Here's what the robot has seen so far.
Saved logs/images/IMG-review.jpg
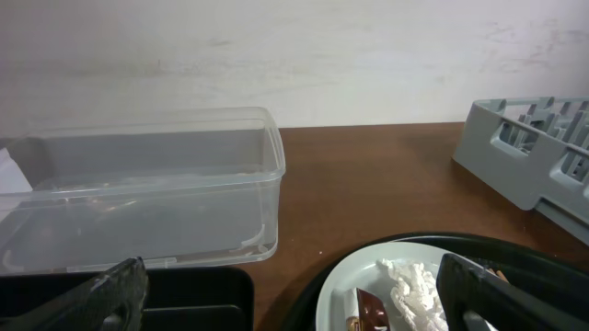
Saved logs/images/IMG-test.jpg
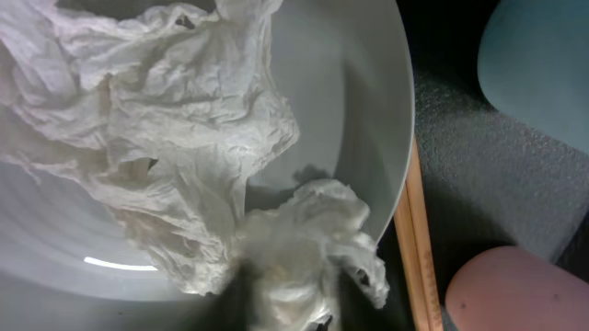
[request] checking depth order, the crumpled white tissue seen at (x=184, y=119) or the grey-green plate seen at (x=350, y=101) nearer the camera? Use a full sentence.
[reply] In the depth comparison of the crumpled white tissue seen at (x=184, y=119) and the grey-green plate seen at (x=350, y=101), the closer one is the crumpled white tissue.
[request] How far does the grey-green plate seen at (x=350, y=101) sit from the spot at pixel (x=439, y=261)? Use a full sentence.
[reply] The distance of the spot at pixel (x=439, y=261) from the grey-green plate seen at (x=350, y=101) is about 10.8 centimeters.
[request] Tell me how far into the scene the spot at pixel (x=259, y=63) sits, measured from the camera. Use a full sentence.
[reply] The image puts the spot at pixel (x=259, y=63) at a depth of 9.5 centimeters.
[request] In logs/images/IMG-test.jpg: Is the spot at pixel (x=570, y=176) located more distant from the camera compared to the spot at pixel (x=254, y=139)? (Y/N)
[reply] Y.
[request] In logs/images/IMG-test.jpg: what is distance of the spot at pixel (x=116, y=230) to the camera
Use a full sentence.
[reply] The distance between the lens and the spot at pixel (x=116, y=230) is 11.3 centimeters.
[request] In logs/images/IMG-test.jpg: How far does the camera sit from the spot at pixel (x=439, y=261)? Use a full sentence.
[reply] The image puts the spot at pixel (x=439, y=261) at a depth of 16.4 centimeters.
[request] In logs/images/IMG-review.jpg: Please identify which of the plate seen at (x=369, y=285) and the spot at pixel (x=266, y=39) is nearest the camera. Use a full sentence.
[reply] Weighing the plate seen at (x=369, y=285) against the spot at pixel (x=266, y=39) for camera distance, the nearer is the plate seen at (x=369, y=285).
